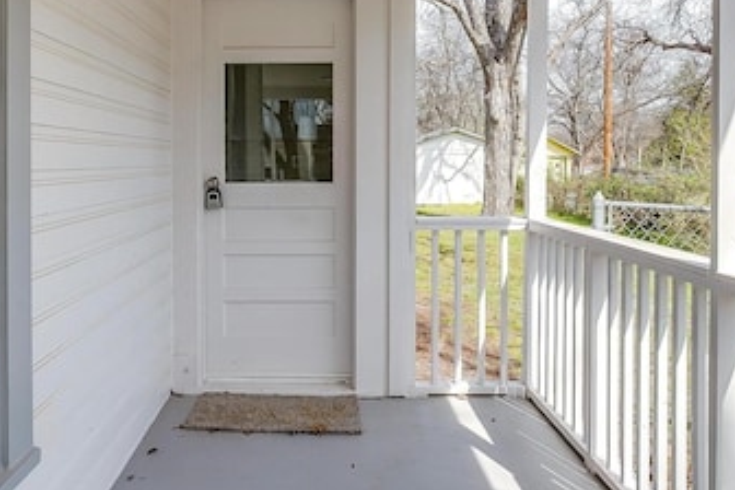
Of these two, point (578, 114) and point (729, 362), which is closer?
point (729, 362)

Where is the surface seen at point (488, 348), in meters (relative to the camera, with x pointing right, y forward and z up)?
(0.77, 4.45, -0.66)

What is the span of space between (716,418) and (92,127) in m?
2.11

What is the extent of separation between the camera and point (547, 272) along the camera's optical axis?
3283mm

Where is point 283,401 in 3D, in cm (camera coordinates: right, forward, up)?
(-44, 338, -78)

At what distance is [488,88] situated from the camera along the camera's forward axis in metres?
6.18

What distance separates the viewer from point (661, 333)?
7.51 ft

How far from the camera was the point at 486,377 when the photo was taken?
3720 mm

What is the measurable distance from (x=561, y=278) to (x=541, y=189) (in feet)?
1.63

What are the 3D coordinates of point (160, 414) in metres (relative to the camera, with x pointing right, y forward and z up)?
(-1.00, 3.16, -0.81)

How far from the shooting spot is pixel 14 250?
5.03 feet

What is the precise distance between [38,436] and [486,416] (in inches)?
83.4

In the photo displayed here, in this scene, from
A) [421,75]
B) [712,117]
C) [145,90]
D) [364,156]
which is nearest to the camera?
[712,117]

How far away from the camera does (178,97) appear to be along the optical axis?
10.8 feet

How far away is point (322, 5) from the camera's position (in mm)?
3383

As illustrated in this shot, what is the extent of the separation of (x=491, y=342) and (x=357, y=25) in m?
2.38

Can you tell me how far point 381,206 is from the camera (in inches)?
133

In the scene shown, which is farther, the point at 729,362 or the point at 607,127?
the point at 607,127

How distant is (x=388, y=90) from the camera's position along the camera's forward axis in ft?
10.9

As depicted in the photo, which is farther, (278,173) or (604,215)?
(278,173)

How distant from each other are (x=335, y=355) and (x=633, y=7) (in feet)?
7.22

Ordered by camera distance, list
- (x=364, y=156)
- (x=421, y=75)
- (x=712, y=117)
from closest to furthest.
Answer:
(x=712, y=117), (x=364, y=156), (x=421, y=75)

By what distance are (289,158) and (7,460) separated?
2206mm
